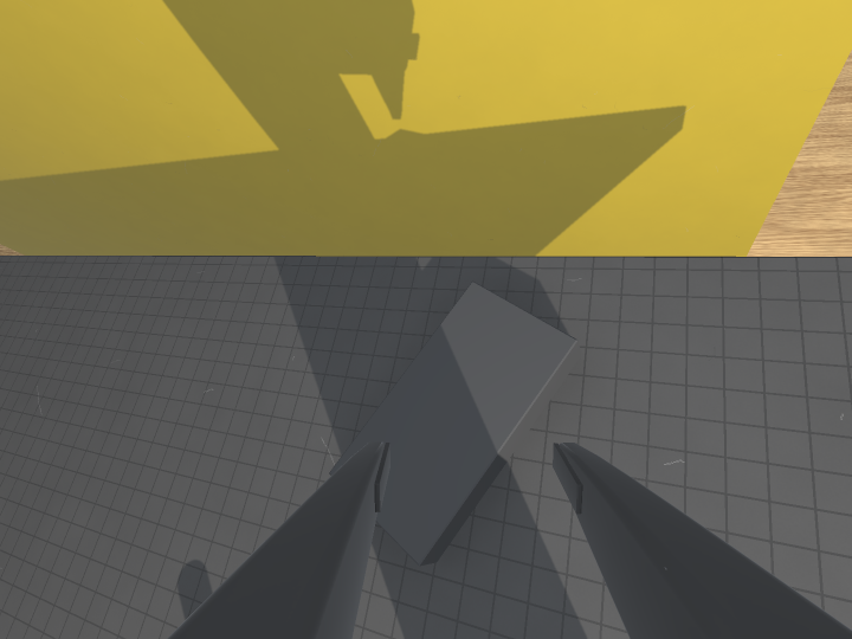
(1) Which do the jaws come closer to, the point at (412, 0) or the point at (362, 297)? Answer in a sentence.
Solution: The point at (362, 297) is closer.
(2) In the eye-in-hand camera, how far vertically is the point at (708, 15) from the gripper's approach line? Tell me briefly.
Solution: About 25.3 cm up.
(3) You're trying to reach the point at (708, 15). Move left or right? Tell me briefly.
Solution: Right!
(4) find the forward offset of the point at (708, 15) from the fingertips along the gripper's axis
Tell me briefly.
Solution: Looks like 27.4 cm.
